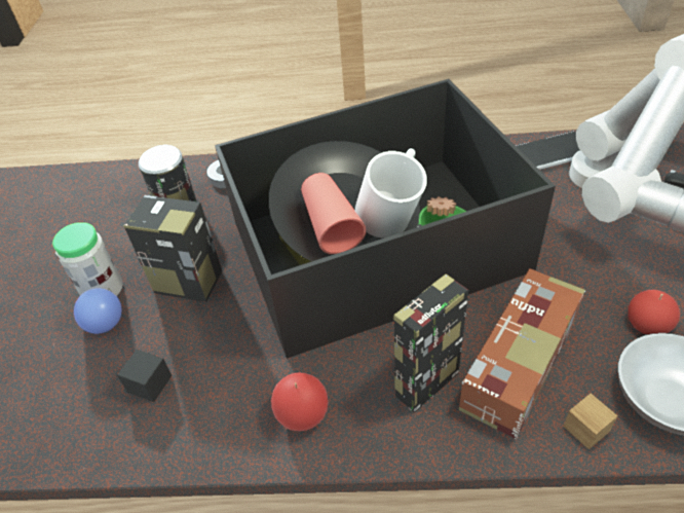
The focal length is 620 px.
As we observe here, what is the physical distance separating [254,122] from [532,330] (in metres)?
2.05

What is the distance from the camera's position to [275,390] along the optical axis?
2.547 feet

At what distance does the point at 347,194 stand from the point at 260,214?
0.21 metres

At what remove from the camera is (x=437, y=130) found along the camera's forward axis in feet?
3.55

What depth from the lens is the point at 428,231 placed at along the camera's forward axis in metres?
0.80

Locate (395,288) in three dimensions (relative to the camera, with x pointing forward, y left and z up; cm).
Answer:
(85.3, -7.4, -4.4)

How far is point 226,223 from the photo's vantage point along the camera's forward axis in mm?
1071

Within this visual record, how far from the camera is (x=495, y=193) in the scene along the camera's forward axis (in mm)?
981

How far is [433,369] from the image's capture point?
0.77 metres

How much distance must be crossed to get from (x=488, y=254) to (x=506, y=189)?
12.6cm

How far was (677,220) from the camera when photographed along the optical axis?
2.668 feet

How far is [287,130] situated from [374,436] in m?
0.48

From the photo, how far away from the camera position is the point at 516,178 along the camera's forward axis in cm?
90.5

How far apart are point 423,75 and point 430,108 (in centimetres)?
184.6

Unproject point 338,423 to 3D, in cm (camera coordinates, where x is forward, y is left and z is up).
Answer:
(80.0, 0.5, -21.4)

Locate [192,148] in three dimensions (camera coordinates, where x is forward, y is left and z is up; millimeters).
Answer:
(2539, 619, 447)

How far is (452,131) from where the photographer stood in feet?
3.47
